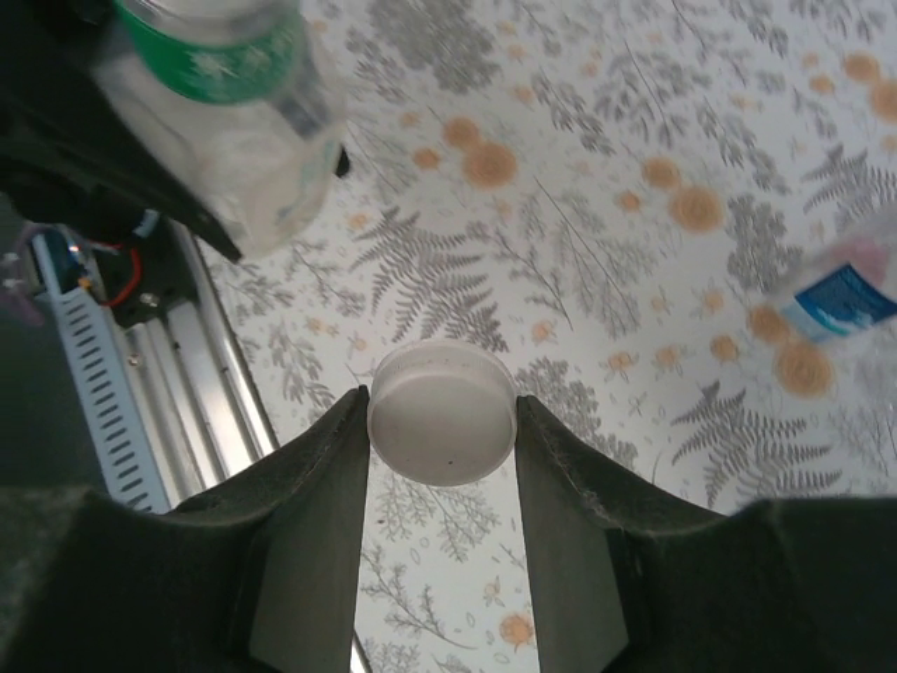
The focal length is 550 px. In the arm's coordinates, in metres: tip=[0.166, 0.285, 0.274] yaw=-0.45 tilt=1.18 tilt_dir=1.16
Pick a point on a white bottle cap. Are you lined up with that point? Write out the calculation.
White bottle cap: pixel (443, 398)
Going straight down, the gripper lands at: (444, 405)
Error right in the picture ≈ 0.001 m
Error up in the picture ≈ 0.000 m
Picture right, in the arm's axes = (cos(yaw), sin(yaw)) = (cos(-0.45), sin(-0.45)) = (0.900, -0.435)
Picture up, in the arm's axes = (-sin(yaw), cos(yaw)) = (0.435, 0.900)
Move = error right * picture right + error up * picture up = 0.001 * (0.900, -0.435) + 0.000 * (0.435, 0.900) = (0.001, 0.000) m
Target = tip + move = (0.166, 0.285) + (0.001, 0.000) = (0.167, 0.285) m
Length of the move = sqrt(0.001^2 + 0.000^2) = 0.001 m
Lined up (within 0.02 m)? 0.001 < 0.02, so yes
